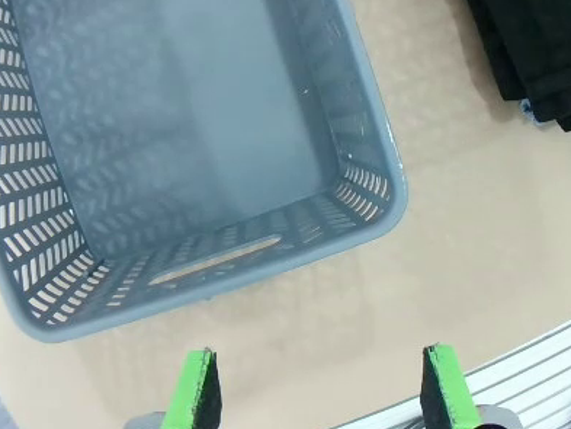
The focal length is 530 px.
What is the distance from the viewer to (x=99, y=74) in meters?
0.359

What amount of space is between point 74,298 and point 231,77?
0.608 feet

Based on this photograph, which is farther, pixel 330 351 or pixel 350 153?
pixel 330 351

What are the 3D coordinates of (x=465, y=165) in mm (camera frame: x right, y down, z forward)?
(139, -38, 388)

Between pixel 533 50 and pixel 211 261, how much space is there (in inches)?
10.01

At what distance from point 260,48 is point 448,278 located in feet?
0.747

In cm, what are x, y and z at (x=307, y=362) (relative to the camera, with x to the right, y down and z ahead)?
(1.7, 11.8, 40.7)

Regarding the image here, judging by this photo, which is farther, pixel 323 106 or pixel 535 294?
pixel 535 294

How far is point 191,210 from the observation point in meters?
0.378

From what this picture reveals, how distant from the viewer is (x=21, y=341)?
392mm

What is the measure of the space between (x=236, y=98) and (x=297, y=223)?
10.9 centimetres

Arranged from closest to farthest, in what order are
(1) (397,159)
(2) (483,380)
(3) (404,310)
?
(1) (397,159) < (3) (404,310) < (2) (483,380)

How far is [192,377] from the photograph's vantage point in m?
0.129

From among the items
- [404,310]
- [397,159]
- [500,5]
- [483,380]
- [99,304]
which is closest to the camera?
[397,159]

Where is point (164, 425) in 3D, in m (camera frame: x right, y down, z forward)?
(-0.028, 0.048, 0.111)

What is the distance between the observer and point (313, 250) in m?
0.262

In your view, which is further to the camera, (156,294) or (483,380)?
(483,380)

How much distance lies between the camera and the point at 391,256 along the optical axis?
1.301 ft

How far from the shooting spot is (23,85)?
342mm

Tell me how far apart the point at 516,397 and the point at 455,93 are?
411mm

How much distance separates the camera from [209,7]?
1.166 ft

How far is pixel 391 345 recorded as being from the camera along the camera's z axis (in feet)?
1.340

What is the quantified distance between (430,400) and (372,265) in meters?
0.268
